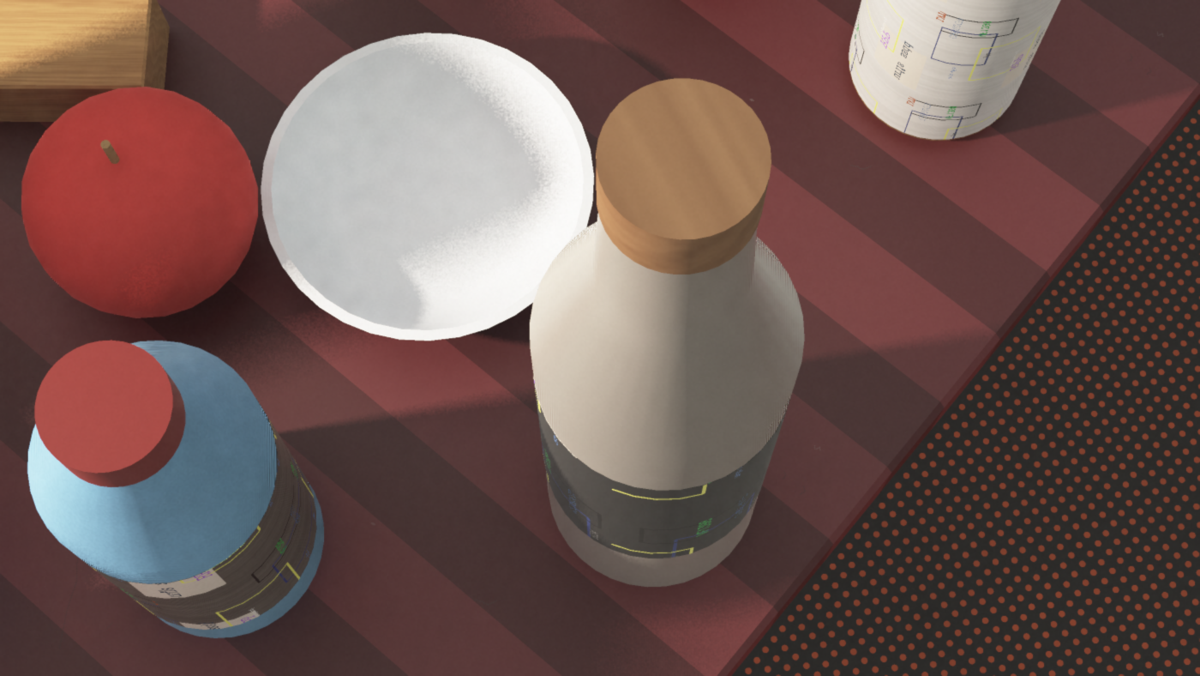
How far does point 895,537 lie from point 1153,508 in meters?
0.166

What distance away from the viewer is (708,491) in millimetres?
427

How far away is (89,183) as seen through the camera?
504 mm

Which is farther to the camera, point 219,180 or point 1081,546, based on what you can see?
point 1081,546

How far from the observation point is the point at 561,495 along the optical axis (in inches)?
18.91

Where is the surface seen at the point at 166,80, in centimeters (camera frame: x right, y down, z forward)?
(-13.4, -8.0, 57.9)

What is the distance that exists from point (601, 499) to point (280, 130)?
16.9 centimetres

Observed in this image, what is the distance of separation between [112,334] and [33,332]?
2.3cm

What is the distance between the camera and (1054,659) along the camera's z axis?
45.63 inches

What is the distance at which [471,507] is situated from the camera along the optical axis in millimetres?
536

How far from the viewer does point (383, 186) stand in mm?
563

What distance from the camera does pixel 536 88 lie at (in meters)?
0.552

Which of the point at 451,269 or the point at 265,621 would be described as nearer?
the point at 265,621

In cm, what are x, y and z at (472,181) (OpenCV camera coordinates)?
(-3.8, -4.7, 56.4)

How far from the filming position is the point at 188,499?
42.6 centimetres

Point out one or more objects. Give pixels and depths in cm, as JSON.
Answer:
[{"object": "bowl", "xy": [425, 185], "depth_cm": 56.3}]

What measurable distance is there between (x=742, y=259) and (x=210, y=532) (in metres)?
0.161

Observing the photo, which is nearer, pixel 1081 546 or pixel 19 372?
pixel 19 372
